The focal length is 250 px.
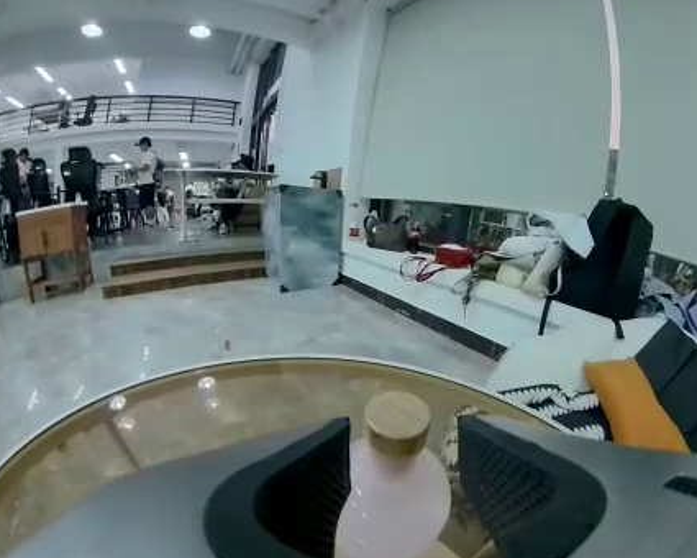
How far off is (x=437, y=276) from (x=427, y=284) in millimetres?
90

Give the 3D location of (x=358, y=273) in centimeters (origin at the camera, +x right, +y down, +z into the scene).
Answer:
(7.5, -4.6, 195.2)

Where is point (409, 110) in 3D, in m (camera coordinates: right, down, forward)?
(0.386, -1.222, 1.567)

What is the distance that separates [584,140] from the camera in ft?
2.403

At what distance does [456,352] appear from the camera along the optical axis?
1109 millimetres

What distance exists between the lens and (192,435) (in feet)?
0.811

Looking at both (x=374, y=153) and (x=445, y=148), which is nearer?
(x=445, y=148)

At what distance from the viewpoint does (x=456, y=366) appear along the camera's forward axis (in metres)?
0.994

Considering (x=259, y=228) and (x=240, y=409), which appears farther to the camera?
(x=259, y=228)

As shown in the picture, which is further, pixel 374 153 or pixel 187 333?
pixel 374 153

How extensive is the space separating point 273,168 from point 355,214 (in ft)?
4.995

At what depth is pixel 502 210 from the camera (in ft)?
4.409

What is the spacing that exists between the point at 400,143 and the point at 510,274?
1.269 metres

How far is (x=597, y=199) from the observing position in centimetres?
73.7

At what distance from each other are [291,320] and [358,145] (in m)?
1.488

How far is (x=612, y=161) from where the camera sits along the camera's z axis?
0.649 meters

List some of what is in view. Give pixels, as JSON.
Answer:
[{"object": "container", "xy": [394, 489]}]

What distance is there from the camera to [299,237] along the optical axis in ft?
6.207
